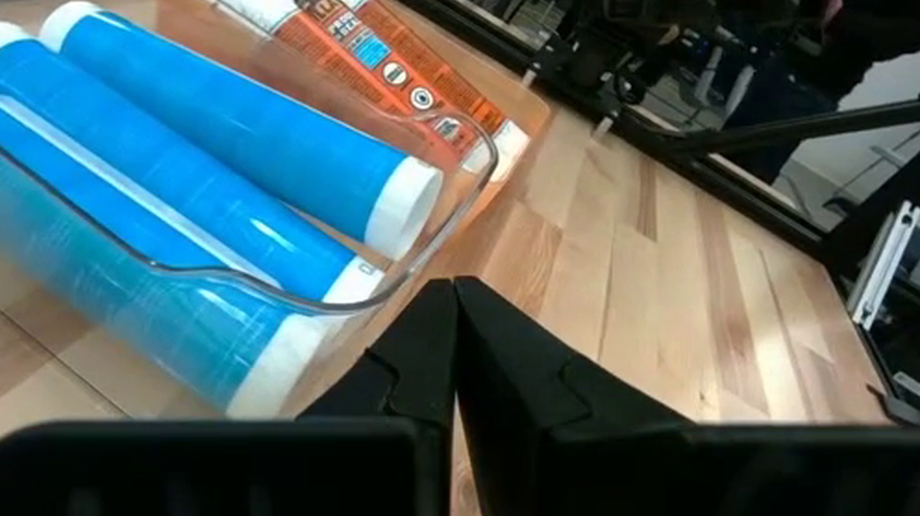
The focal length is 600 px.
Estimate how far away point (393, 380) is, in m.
0.07
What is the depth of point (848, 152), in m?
2.68
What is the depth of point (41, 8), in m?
0.39
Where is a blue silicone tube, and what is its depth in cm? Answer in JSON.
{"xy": [334, 171], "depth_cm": 27.5}
